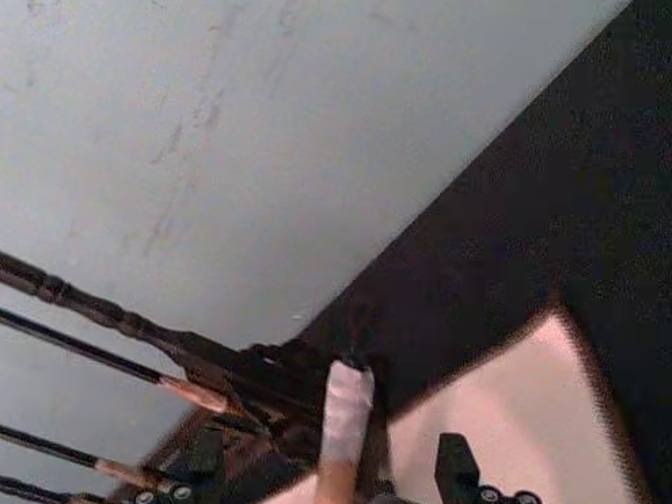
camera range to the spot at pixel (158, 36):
13.0 inches
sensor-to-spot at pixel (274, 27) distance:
12.9 inches
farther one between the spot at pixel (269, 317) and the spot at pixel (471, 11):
the spot at pixel (269, 317)
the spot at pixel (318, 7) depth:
12.6 inches
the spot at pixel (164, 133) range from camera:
14.7 inches
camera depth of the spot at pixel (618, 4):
12.7 inches
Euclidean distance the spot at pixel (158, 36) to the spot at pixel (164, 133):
2.7 inches
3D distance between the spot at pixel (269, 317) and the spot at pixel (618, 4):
14.0 inches
